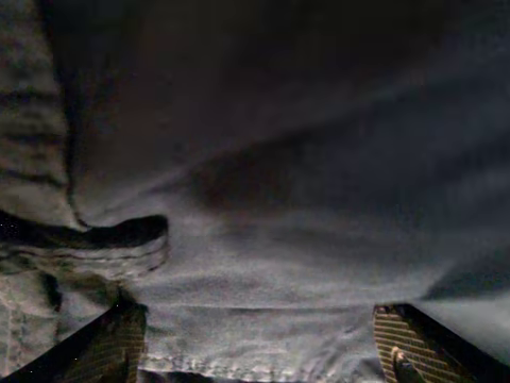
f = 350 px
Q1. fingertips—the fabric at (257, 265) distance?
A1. 0.020 meters.

